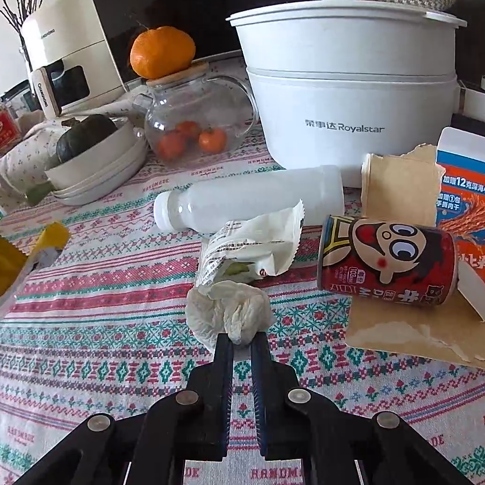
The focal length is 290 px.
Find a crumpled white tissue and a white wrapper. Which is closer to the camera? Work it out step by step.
Crumpled white tissue: at (231, 309), depth ≈ 12.2 cm
White wrapper: at (255, 244), depth ≈ 18.8 cm
Compare the depths: 12.2 < 18.8
Closer to the camera: crumpled white tissue
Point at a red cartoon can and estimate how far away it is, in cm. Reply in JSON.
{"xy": [386, 259], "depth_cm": 14.4}
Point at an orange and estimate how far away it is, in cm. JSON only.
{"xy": [161, 51], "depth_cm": 24.7}
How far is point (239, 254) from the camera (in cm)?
18.7
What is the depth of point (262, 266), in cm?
17.7
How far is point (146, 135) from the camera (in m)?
0.346
